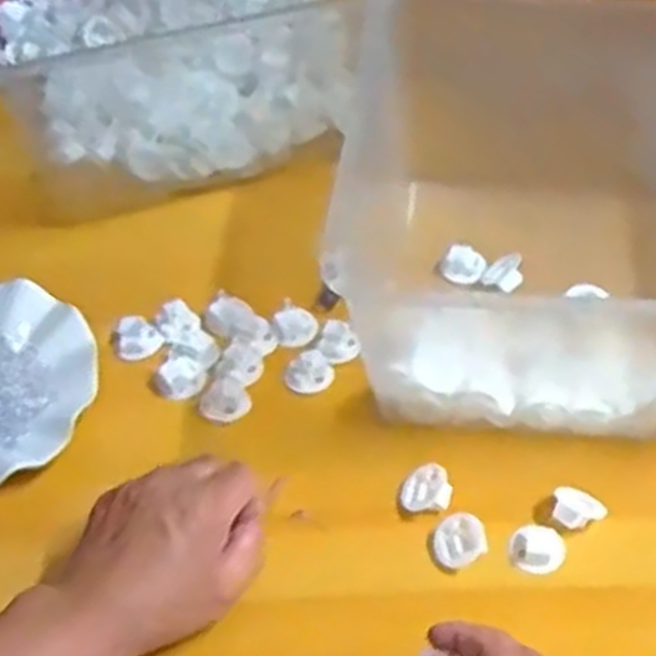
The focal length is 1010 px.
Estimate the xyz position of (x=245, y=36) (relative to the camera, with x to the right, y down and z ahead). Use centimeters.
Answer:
(-6.3, -22.8, 87.8)

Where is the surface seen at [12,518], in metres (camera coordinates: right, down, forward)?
(-0.190, 0.117, 0.621)

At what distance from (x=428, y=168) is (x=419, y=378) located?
0.844 feet

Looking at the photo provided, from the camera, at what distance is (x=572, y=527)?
1.919ft

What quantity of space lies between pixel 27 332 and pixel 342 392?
21.6cm

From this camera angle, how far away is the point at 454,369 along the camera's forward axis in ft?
2.066

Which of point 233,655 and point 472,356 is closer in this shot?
point 233,655

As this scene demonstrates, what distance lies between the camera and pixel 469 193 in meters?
0.843

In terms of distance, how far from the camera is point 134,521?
1.732ft

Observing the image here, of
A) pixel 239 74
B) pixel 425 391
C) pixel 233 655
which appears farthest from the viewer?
pixel 239 74

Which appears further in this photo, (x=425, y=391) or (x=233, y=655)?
(x=425, y=391)

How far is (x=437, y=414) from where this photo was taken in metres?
0.638

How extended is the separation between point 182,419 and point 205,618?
163 millimetres

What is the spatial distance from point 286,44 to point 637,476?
18.33 inches

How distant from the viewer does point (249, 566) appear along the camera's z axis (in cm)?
55.6

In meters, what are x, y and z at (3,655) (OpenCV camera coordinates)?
(-0.155, 0.156, 0.479)

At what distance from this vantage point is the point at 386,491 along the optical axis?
2.061 feet

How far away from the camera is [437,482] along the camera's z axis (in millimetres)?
605

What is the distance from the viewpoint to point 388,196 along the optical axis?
0.797 metres

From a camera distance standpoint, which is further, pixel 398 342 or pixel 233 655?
pixel 398 342

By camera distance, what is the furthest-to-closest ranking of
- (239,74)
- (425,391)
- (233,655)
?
(239,74)
(425,391)
(233,655)

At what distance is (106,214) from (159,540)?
357 millimetres

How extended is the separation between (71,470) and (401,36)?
38.1 cm
